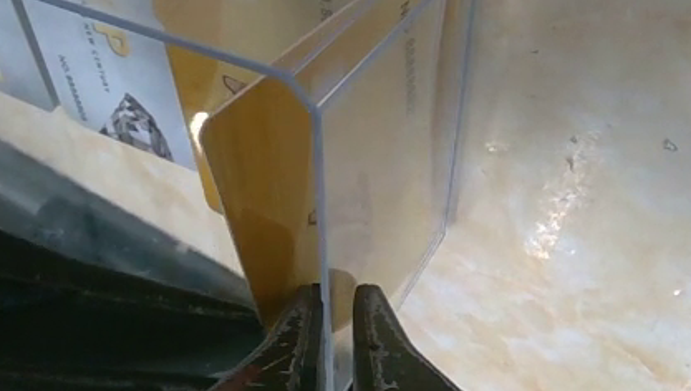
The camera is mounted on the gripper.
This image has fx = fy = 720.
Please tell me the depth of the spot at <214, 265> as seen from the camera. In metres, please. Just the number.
0.289
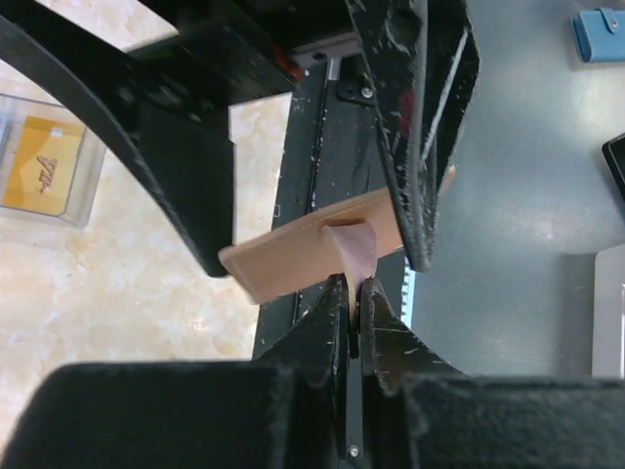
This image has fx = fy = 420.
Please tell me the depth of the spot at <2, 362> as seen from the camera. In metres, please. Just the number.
0.393
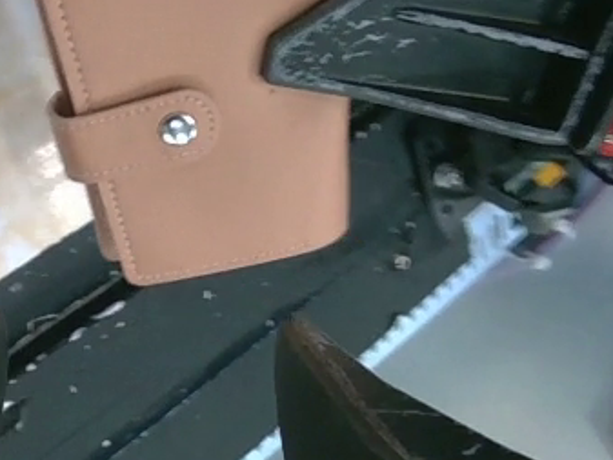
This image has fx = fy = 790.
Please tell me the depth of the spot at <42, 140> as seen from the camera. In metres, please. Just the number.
0.294
